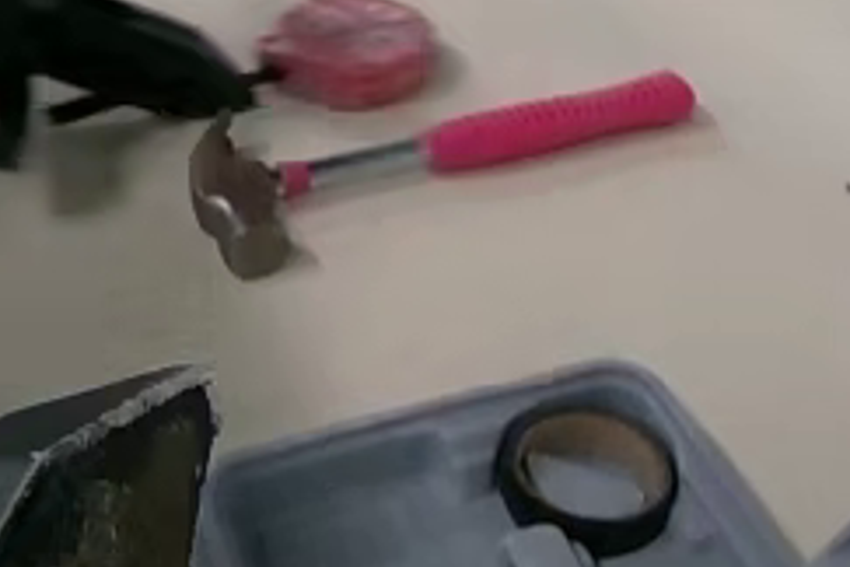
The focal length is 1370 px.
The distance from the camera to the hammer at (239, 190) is 0.42 metres.
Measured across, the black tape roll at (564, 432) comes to 0.04 metres.
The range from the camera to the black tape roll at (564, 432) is 0.34 metres.
